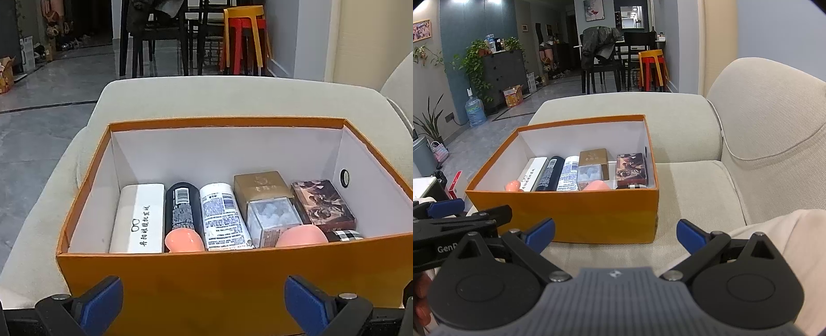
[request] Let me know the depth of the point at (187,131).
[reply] Estimated at 16.0 inches.
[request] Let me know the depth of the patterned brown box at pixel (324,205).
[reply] Estimated at 15.7 inches.
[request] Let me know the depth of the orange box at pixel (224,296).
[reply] Estimated at 9.3 inches.
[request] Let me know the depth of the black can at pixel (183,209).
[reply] Estimated at 15.3 inches.
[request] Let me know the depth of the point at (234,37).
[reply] Estimated at 97.8 inches.
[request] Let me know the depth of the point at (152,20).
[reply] Estimated at 91.4 inches.
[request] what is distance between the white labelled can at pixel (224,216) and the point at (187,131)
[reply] About 4.4 inches, straight-line.
